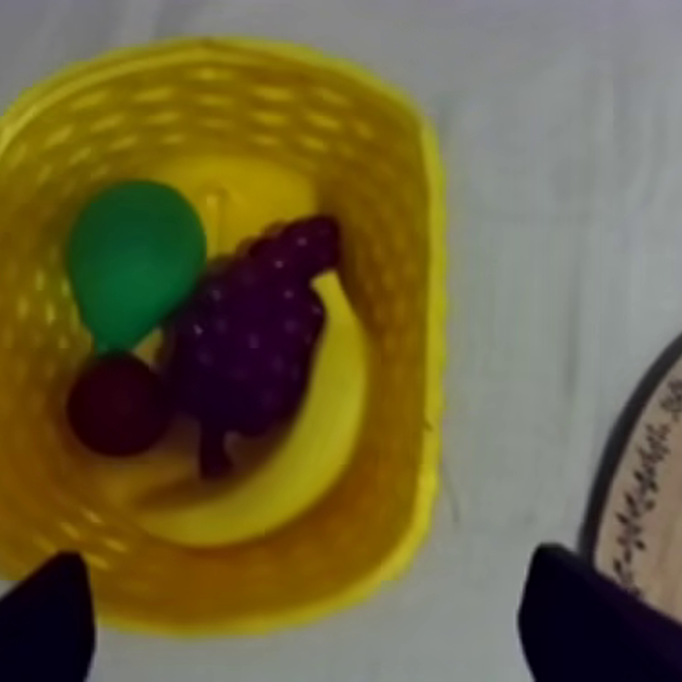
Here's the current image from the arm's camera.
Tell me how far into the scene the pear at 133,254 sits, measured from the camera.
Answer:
30 centimetres
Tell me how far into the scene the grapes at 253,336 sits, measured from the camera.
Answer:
32 centimetres
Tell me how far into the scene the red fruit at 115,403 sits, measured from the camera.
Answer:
32 centimetres
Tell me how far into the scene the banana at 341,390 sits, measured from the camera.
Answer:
32 centimetres
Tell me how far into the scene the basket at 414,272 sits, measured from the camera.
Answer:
27 centimetres
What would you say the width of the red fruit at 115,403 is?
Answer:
5 centimetres
